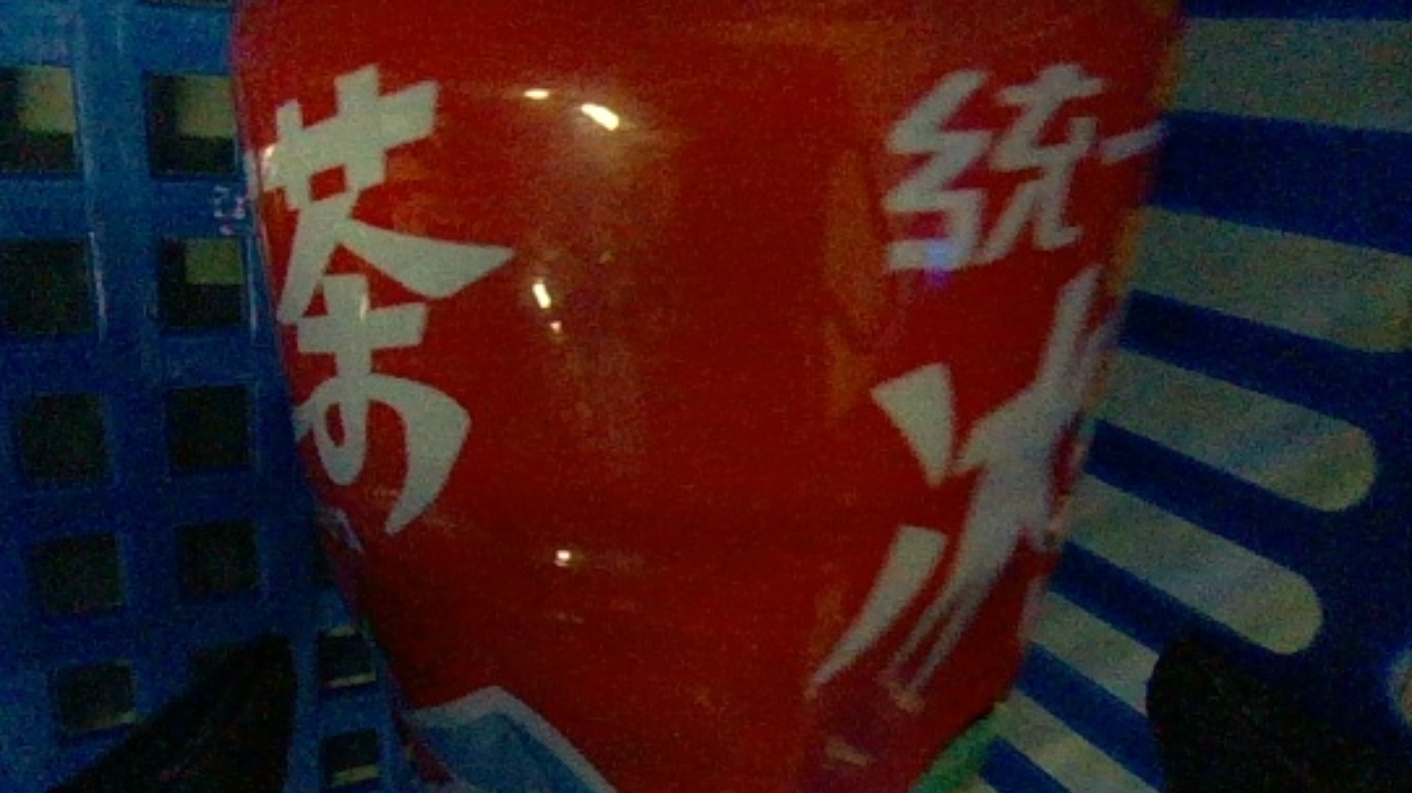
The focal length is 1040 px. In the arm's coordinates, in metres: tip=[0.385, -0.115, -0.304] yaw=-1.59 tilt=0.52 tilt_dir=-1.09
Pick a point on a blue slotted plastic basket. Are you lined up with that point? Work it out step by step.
Blue slotted plastic basket: pixel (43, 241)
Going straight down, the gripper lands at: (708, 675)
Gap right in the image ≈ -0.053 m
Gap up in the image ≈ 0.041 m
Image right, in the arm's axes = (cos(yaw), sin(yaw)) = (cos(-1.59), sin(-1.59)) = (-0.019, -1.000)
Image up, in the arm's axes = (-sin(yaw), cos(yaw)) = (1.000, -0.019)
Move = gap right × image right + gap up × image up = -0.053 × (-0.019, -1.000) + 0.041 × (1.000, -0.019) = (0.042, 0.052) m
Target = tip + move = (0.385, -0.115) + (0.042, 0.052) = (0.427, -0.063) m
Length of the move = √(0.042² + 0.052²) = 0.067 m
Lined up (within 0.02 m)? 0.067 ≥ 0.02, so no
